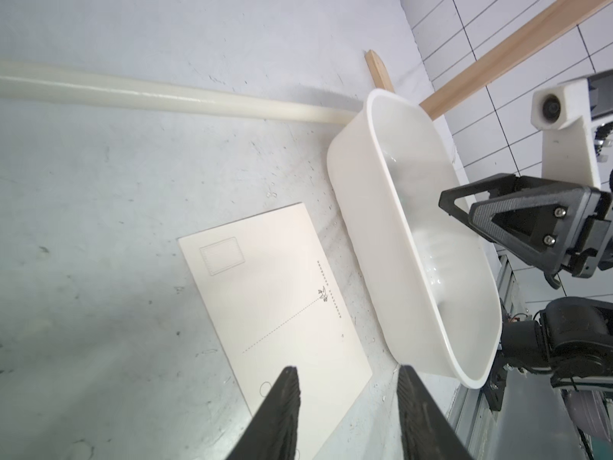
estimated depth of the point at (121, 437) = 4.4 in
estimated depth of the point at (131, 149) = 5.6 in
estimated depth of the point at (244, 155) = 7.3 in
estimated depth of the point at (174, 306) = 5.3 in
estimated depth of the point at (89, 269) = 4.8 in
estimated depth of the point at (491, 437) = 11.7 in
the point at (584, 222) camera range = 6.7 in
